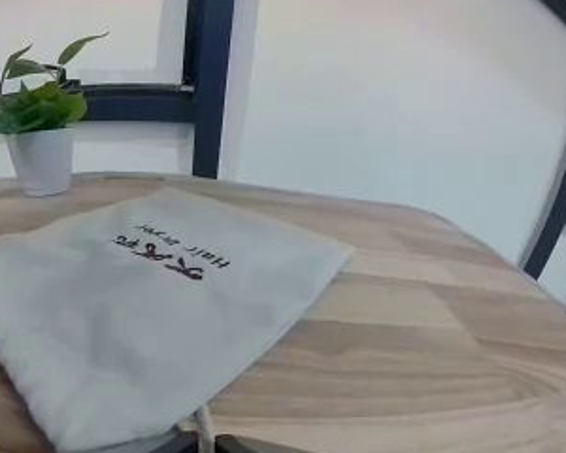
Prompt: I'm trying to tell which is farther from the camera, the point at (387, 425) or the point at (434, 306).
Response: the point at (434, 306)

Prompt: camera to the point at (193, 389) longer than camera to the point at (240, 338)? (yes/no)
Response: no

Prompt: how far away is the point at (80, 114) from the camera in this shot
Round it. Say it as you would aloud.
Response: thirty-five centimetres

